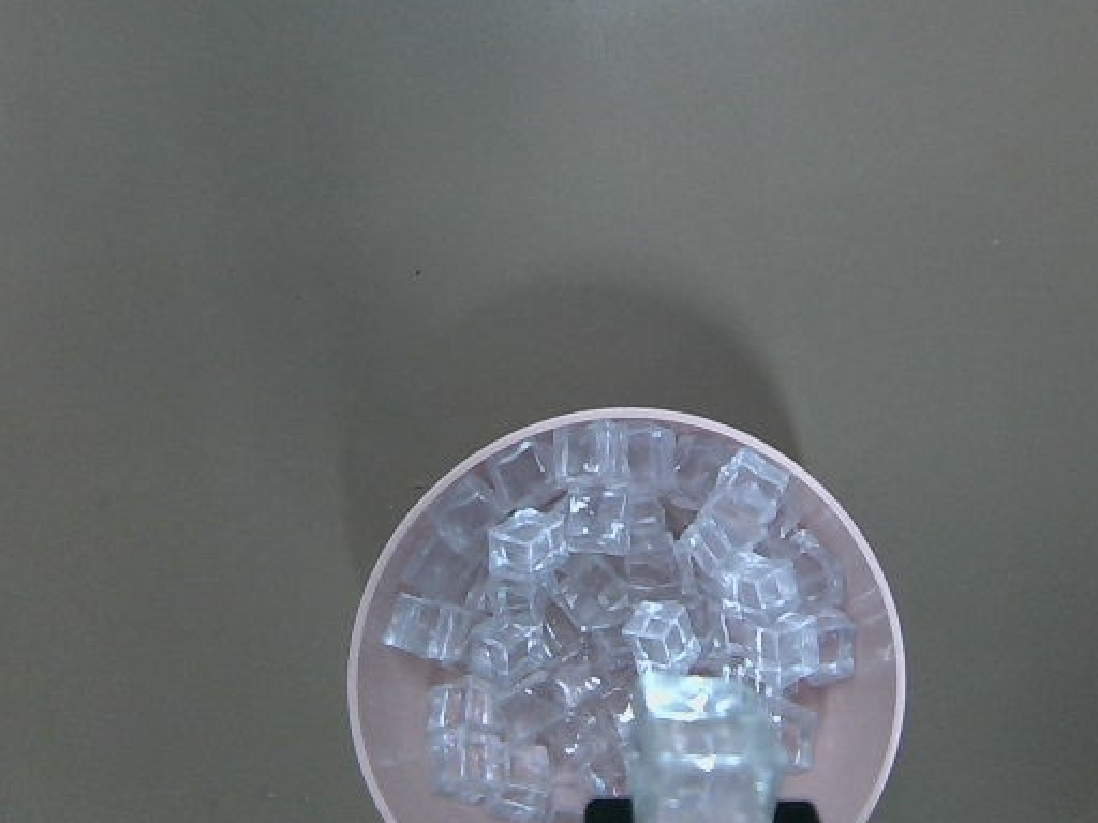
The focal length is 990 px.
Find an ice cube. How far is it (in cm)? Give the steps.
Location: (663, 633)
Opposite edges: (625, 636), (693, 636)
Span in pixels = 693 − 625 = 68 px
Physical span ≈ 2.7 cm
Distance from the camera = focal length × physical span / span in pixels = 990 × 2.7 / 68 = 39.3 cm
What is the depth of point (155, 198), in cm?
43.4
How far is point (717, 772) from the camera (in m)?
0.153
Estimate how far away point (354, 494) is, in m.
0.441
